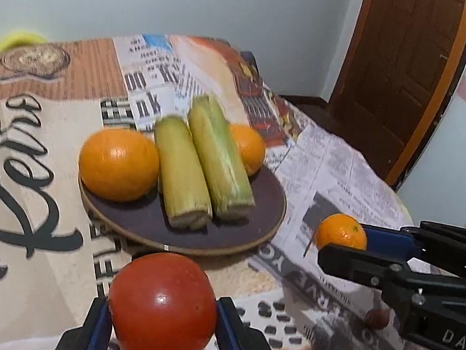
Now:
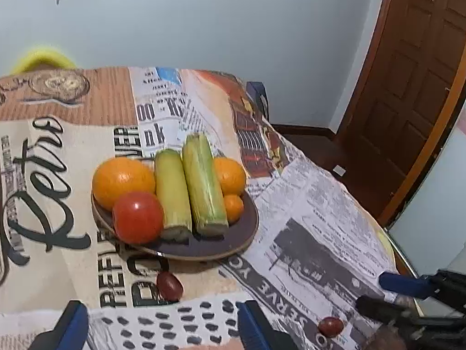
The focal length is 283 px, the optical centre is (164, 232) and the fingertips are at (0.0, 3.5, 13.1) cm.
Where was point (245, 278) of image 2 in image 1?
[279, 271]
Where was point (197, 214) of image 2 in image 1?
[217, 194]
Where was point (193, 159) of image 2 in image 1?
[205, 125]
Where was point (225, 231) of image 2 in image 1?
[250, 212]
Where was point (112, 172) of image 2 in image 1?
[103, 148]
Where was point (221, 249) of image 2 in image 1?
[250, 236]
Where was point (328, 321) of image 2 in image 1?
[375, 313]
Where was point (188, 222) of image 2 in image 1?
[207, 205]
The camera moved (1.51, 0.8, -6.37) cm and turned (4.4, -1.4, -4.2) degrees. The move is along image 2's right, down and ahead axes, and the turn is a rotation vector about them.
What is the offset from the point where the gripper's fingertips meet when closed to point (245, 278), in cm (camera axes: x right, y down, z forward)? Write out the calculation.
In image 1: (279, 271)
Lens distortion: too large to triangulate
Depth by eye ≈ 27.3 cm
Right of the camera ≈ 8.1 cm
Down from the camera ≈ 4.6 cm
From the fingertips = (right, down, depth) - fingertips = (8.1, 4.6, 27.3) - (0.0, 3.5, 13.1) = (8.1, 1.1, 14.2) cm
Between the fingers? no
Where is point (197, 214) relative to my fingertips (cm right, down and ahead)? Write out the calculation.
In image 1: (217, 194)
Lens distortion: small
With the camera's turn undone = (217, 194) rotated by (-4.4, 1.4, 4.2) degrees = (226, 220)
Shift in x = 226 - 197 = 29 px
Pixels from centre = 226 - 164 = 62 px
Depth = (focal length × move right - pixels from centre × move ahead) / shift = (283 × 1.51 - 62 × (-6.37)) / 29 = (427.33 - (-394.94)) / 29 = 822.27 / 29 = 28.4 cm
Right of the camera = (x - centre x) × depth / focal length = (197 - 164) × 28.4 / 283 = 3.3 cm
Down from the camera = (y - centre y) × depth / focal length = (214 - 232) × 28.4 / 283 = -1.8 cm
From the fingertips = (right, down, depth) - fingertips = (3.3, -1.8, 28.4) - (0.0, 3.5, 13.1) = (3.3, -5.3, 15.3) cm
Between the fingers? no
